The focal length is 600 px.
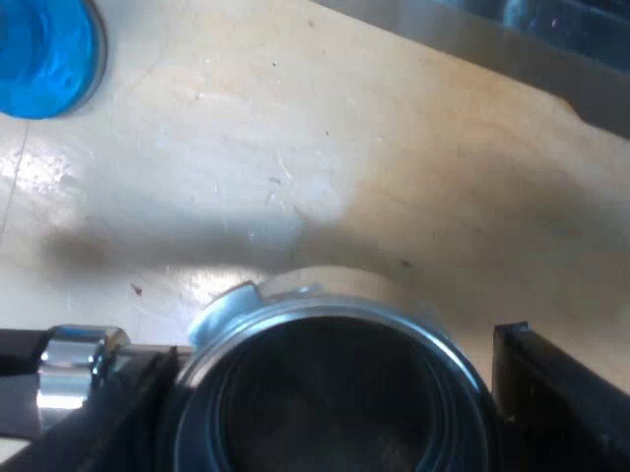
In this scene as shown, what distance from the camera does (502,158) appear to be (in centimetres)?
20.2

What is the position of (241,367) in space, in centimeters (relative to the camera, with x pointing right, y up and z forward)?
(-1.6, -2.4, 11.9)

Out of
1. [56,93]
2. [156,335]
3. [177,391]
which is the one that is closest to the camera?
[177,391]

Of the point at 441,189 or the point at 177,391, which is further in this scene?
the point at 441,189

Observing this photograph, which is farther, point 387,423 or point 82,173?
point 82,173

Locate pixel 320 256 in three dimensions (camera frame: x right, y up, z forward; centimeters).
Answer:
(-0.1, -0.3, 21.5)

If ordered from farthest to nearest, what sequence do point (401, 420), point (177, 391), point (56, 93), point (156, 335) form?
point (156, 335)
point (56, 93)
point (401, 420)
point (177, 391)

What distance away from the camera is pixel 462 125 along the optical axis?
0.201 meters

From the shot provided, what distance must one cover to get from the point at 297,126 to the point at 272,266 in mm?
51

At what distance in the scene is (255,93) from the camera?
0.682 feet

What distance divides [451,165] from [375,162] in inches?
1.01

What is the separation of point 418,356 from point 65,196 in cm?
15.8

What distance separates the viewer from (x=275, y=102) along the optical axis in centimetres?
20.7

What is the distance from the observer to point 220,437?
0.393 ft

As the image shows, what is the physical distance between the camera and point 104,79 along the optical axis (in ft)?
0.699

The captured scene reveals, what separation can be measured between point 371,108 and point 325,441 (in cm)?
11.8

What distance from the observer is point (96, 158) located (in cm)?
21.9

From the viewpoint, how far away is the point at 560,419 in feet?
0.289

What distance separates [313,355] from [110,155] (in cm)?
13.3

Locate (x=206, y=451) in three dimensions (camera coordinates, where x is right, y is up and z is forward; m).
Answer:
(-0.022, -0.039, 0.114)

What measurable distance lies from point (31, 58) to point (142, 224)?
0.212 feet

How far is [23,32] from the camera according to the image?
0.186 metres

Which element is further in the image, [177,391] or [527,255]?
[527,255]
